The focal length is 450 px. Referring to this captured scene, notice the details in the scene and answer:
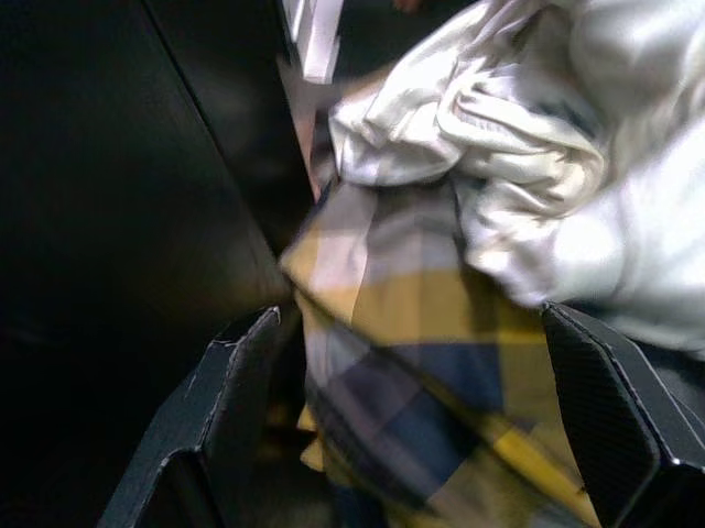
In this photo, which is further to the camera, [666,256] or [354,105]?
[354,105]

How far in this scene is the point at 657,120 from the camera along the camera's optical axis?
0.446 ft

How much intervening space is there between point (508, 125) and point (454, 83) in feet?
0.128

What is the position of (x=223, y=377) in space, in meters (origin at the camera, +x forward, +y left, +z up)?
(0.079, 0.023, -0.020)

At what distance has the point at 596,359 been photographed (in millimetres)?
83

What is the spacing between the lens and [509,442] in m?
0.156

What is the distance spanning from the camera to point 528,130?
14.2 centimetres

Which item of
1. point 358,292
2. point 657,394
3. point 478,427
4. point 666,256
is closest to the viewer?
point 657,394

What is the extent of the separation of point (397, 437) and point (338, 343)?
57 millimetres

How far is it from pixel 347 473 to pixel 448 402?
0.062 metres

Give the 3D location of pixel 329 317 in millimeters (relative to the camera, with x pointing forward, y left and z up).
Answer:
(234, 14, -29)

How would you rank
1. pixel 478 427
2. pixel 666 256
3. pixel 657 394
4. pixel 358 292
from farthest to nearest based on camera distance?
1. pixel 358 292
2. pixel 478 427
3. pixel 666 256
4. pixel 657 394

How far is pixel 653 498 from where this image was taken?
0.067 metres

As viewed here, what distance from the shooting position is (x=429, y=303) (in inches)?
7.56

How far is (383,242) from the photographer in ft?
0.749

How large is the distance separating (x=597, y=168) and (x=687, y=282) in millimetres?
41

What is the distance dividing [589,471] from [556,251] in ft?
0.251

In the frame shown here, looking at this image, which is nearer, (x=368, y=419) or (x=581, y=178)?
(x=581, y=178)

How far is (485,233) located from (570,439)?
0.084 m

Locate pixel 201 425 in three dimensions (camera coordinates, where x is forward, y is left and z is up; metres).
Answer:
(0.070, 0.024, -0.026)

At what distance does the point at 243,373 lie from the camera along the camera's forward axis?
3.38 inches

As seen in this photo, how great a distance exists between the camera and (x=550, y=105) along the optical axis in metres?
0.155

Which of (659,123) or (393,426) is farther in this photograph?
(393,426)
